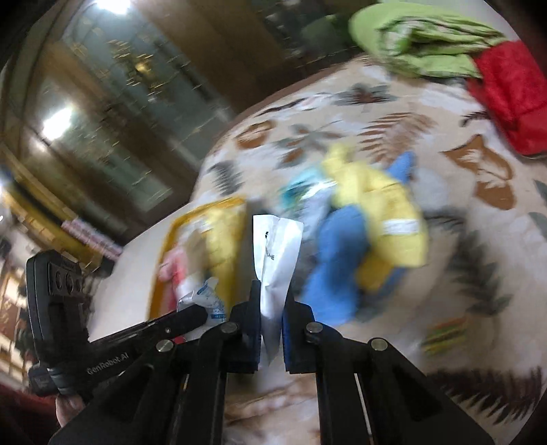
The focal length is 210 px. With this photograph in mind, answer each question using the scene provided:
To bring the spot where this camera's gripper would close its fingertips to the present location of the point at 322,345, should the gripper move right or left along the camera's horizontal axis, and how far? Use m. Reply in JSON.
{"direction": "right", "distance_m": 0.017}

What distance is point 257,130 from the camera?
49.8 cm

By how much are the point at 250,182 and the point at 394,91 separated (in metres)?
0.368

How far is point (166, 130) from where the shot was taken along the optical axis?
1.085 meters

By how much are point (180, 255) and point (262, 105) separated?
1.855 feet

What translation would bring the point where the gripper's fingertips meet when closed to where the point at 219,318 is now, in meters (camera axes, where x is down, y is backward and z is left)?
(0.037, -0.036, 0.045)

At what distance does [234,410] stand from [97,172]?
194.7cm

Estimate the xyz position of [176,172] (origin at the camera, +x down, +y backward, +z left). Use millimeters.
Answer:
(-427, -1352, 673)

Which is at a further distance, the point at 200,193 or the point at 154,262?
the point at 154,262

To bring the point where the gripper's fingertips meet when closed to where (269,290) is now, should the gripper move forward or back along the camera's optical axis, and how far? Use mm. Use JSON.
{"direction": "back", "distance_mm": 37}

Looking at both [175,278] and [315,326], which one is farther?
[175,278]

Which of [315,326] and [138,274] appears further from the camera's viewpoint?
[138,274]

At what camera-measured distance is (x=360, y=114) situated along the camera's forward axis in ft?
1.109

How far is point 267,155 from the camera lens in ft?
1.352

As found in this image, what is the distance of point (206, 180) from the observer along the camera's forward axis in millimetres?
532

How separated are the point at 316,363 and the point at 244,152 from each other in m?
0.479

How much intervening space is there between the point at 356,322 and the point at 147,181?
1685 millimetres

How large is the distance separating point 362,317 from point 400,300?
0.137 ft

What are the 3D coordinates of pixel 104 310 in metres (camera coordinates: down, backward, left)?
(0.891, -1.719, 1.894)

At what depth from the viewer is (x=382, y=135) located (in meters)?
0.285

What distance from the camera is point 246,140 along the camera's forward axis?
1.652 ft

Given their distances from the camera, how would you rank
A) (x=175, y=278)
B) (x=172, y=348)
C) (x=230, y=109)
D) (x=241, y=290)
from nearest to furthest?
(x=172, y=348) < (x=241, y=290) < (x=175, y=278) < (x=230, y=109)

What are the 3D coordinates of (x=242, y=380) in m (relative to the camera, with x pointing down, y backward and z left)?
(0.185, -0.214, 0.036)

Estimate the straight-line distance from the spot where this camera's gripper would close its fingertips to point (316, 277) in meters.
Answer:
0.101

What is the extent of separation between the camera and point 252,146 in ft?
1.530

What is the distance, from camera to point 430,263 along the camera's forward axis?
16.1 cm

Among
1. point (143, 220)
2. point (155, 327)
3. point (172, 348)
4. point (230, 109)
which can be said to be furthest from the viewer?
point (143, 220)
